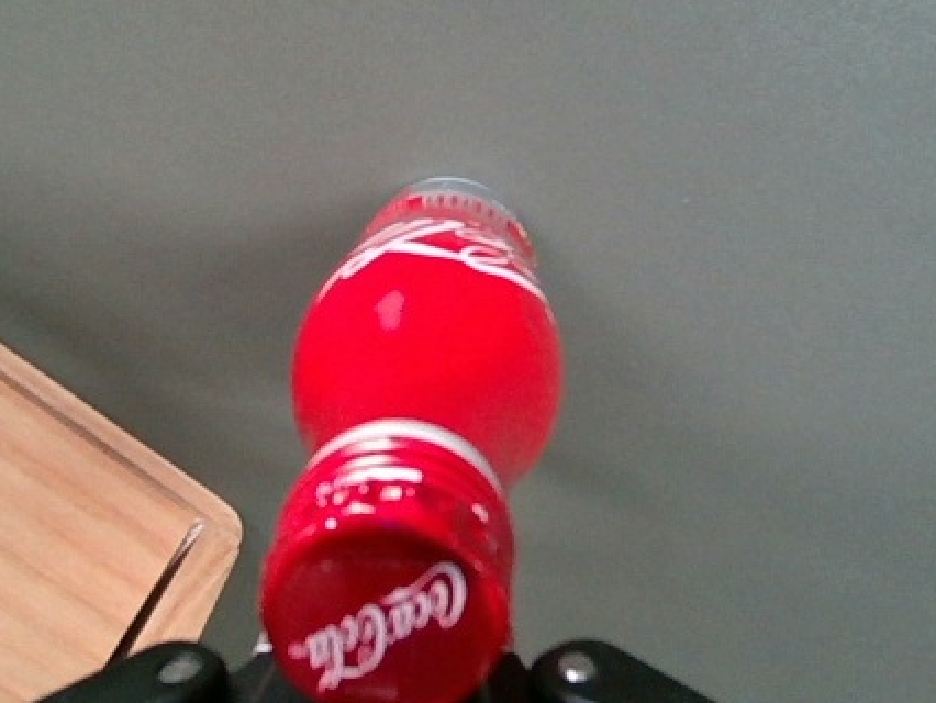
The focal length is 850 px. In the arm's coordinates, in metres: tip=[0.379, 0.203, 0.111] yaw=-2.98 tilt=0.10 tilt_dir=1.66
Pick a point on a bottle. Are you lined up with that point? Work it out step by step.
Bottle: at (427, 361)
Going straight down, the gripper lands at: (420, 357)
Offset right in the image ≈ 0.007 m
Offset up in the image ≈ 0.044 m
Image right, in the arm's axes = (cos(yaw), sin(yaw)) = (cos(-2.98), sin(-2.98)) = (-0.987, -0.161)
Image up, in the arm's axes = (-sin(yaw), cos(yaw)) = (0.161, -0.987)
Move = offset right · image right + offset up · image up = 0.007 · (-0.987, -0.161) + 0.044 · (0.161, -0.987) = (0.000, -0.045) m
Target = tip + move = (0.379, 0.203) + (0.000, -0.045) = (0.379, 0.158) m
Distance to move = √(0.000² + (-0.045)²) = 0.045 m
Lined up (within 0.02 m)? 0.045 ≥ 0.02, so no
